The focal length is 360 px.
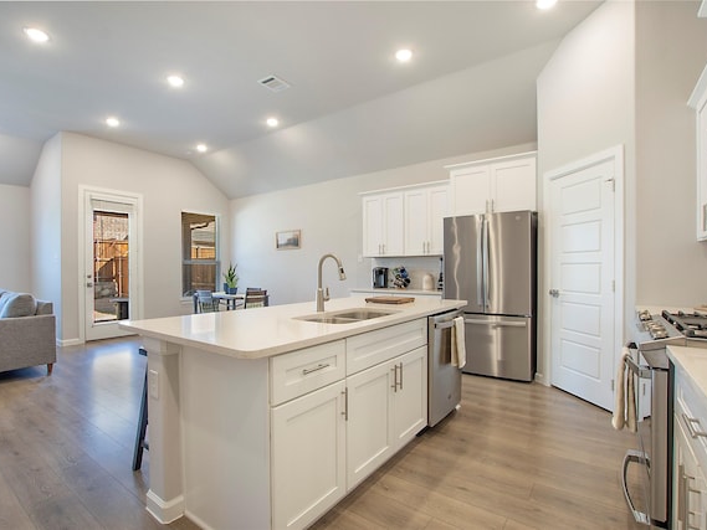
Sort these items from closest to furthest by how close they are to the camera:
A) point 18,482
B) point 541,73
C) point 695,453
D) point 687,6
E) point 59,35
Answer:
point 695,453, point 18,482, point 687,6, point 59,35, point 541,73

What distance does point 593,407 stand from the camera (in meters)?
3.12

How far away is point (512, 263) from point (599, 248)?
83 cm

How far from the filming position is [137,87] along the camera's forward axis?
418 centimetres

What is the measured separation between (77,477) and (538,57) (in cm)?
506

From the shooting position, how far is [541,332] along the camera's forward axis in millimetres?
3784

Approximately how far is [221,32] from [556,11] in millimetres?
2908

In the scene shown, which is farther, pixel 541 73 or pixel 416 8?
pixel 541 73

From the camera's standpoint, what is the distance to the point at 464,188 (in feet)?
14.3

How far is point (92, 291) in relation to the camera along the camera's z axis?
574 cm

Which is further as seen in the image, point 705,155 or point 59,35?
point 59,35

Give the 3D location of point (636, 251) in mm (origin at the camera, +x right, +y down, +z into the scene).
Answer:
(2120, -102, 2718)

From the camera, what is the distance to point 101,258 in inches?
236

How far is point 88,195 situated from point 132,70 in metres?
2.85

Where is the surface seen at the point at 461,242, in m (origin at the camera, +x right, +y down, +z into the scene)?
(1.25, -0.26, 4.18)

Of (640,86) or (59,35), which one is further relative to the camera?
(59,35)

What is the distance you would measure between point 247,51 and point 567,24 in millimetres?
2967

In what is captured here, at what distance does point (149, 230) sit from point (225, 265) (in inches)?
73.1

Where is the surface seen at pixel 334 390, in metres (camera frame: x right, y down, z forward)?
(-0.09, 0.60, 1.69)

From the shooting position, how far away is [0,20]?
9.79ft

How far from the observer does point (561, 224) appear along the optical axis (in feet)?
11.7

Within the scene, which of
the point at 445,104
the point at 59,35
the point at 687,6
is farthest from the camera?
the point at 445,104

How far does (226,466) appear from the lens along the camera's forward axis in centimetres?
155
